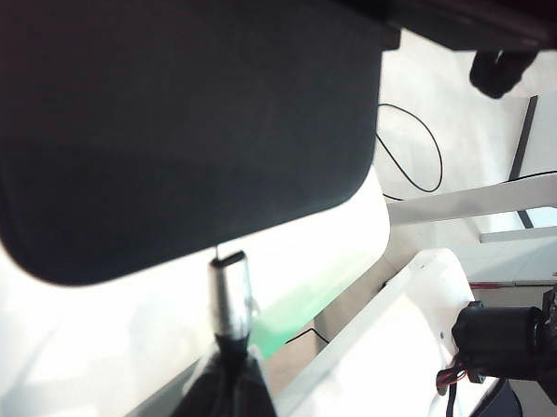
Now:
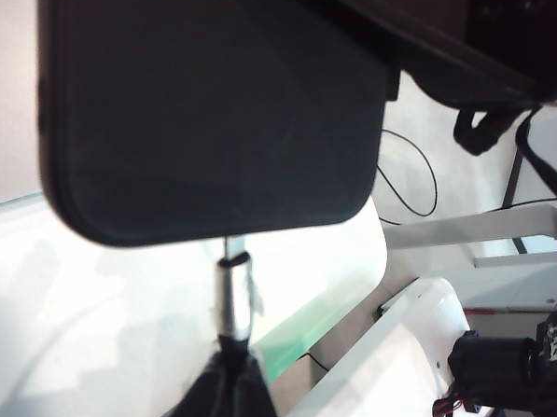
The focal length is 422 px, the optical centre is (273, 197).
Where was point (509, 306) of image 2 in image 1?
[516, 280]
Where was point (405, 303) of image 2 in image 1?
[407, 274]
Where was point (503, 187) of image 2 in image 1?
[510, 161]
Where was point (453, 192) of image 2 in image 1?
[459, 168]
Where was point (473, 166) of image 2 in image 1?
[479, 142]
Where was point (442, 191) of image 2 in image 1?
[448, 167]
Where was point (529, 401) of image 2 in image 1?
[536, 371]
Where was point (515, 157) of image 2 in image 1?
[522, 130]
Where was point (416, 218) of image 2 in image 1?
[422, 194]
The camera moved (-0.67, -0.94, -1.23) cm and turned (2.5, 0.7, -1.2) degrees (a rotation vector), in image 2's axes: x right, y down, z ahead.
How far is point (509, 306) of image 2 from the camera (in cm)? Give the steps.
Match in image 1: (516, 280)
Lens distortion: small
With the camera's turn undone = (516, 280) rotated by (-2.5, -0.7, 1.2) degrees = (510, 304)
Parallax in y = 304 - 306 = -2 px, too small to triangulate
Estimated depth ~ 125.4 cm
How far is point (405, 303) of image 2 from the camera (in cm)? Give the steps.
Match in image 1: (407, 274)
Lens distortion: small
With the camera's turn undone = (407, 274) rotated by (-2.5, -0.7, 1.2) degrees = (401, 296)
Parallax in y = 296 - 303 = -7 px, too small to triangulate
Estimated depth ~ 38.8 cm
